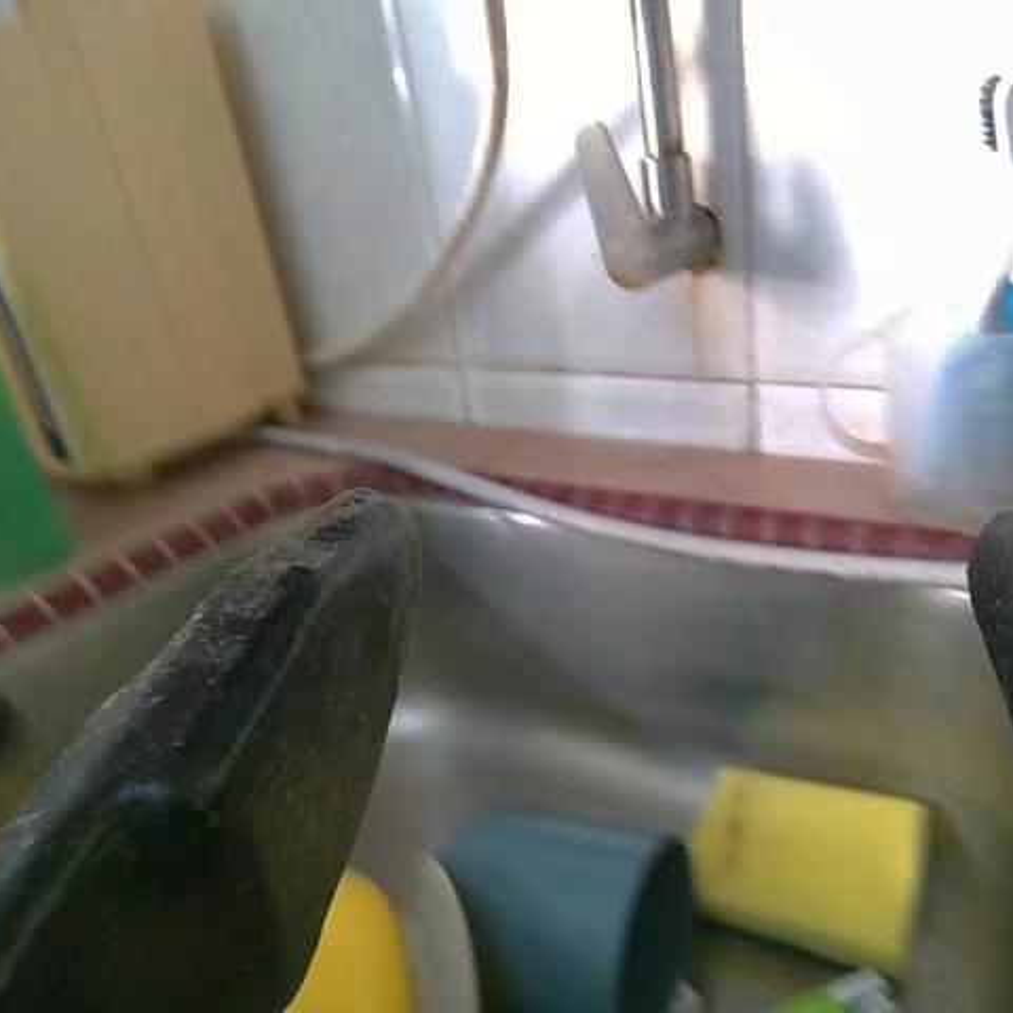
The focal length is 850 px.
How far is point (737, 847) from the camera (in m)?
0.359
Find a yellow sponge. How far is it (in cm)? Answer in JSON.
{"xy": [815, 866], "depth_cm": 34.6}
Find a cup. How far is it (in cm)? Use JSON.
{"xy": [579, 908], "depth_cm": 28.7}
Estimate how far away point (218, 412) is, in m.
0.489
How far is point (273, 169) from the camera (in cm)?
52.1
